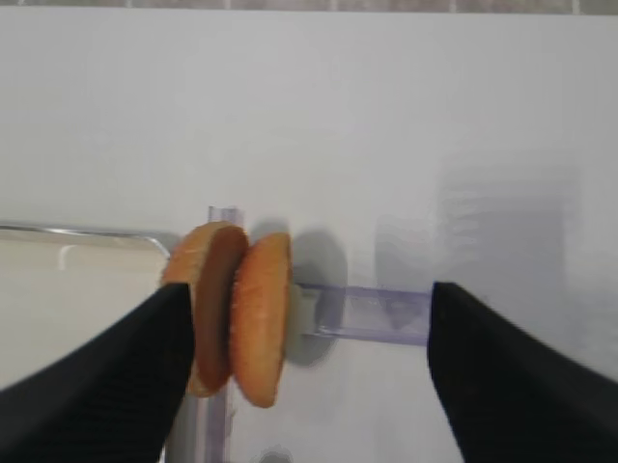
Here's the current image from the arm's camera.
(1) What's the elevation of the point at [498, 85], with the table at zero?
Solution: approx. 0 mm
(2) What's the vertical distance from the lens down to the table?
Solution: approx. 316 mm
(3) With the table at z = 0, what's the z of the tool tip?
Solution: approx. 193 mm
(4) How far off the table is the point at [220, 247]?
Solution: approx. 78 mm
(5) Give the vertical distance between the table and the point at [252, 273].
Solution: approx. 86 mm
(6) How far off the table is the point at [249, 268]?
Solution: approx. 82 mm
